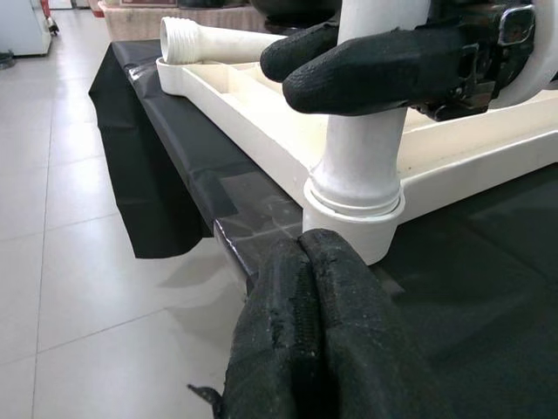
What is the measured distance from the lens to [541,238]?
21.3 cm

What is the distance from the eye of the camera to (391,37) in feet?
0.38

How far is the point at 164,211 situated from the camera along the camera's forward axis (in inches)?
30.61

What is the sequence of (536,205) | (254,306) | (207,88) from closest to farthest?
(254,306), (536,205), (207,88)

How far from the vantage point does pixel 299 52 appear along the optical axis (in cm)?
16.0

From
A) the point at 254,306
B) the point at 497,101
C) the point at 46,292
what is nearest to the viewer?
the point at 254,306

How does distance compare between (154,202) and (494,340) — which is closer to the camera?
(494,340)

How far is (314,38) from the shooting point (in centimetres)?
15.7

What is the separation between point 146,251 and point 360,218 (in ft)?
2.52

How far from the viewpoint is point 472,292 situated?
0.18m

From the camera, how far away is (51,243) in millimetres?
1033

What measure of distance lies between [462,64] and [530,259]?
130 mm

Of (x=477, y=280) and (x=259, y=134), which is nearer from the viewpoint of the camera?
(x=477, y=280)

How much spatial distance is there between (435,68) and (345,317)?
0.10m

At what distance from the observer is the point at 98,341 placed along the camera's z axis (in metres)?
0.82

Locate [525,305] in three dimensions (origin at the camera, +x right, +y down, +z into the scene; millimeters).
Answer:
(117, 47, 171)

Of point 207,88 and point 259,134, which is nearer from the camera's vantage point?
point 259,134

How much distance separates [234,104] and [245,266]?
152mm

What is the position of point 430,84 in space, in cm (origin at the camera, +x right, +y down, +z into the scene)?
(5.0, -4.2, 12.1)

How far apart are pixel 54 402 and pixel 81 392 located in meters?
0.05

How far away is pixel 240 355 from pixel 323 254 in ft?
0.09

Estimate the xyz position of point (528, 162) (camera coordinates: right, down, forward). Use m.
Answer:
(0.175, -0.033, 0.253)

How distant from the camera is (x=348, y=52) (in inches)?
4.38
